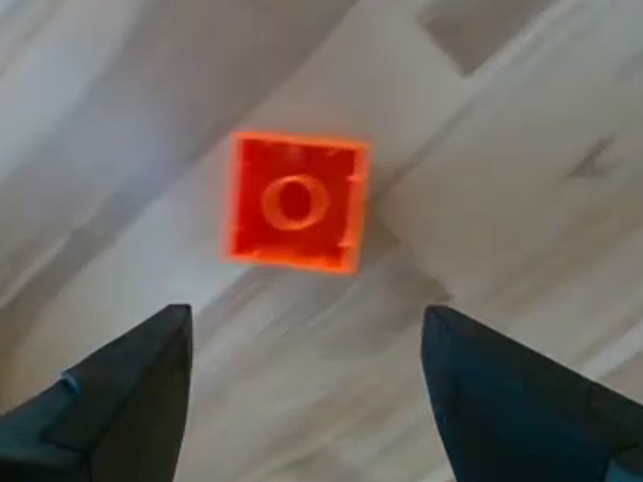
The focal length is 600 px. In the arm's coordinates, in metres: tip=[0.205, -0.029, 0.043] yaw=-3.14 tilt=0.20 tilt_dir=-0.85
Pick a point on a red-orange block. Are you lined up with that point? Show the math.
Red-orange block: pixel (301, 175)
Going straight down, the gripper lands at: (325, 280)
Gap right in the image ≈ -0.007 m
Gap up in the image ≈ 0.026 m
Image right, in the arm's axes = (cos(yaw), sin(yaw)) = (cos(-3.14), sin(-3.14)) = (-1.000, -0.002)
Image up, in the arm's axes = (-sin(yaw), cos(yaw)) = (0.002, -1.000)
Move = gap right × image right + gap up × image up = -0.007 × (-1.000, -0.002) + 0.026 × (0.002, -1.000) = (0.007, -0.026) m
New position = tip + move = (0.205, -0.029) + (0.007, -0.026) = (0.212, -0.055) m
Distance to move = √(0.007² + (-0.026)²) = 0.027 m
Lined up (within 0.02 m)? 0.027 ≥ 0.02, so no
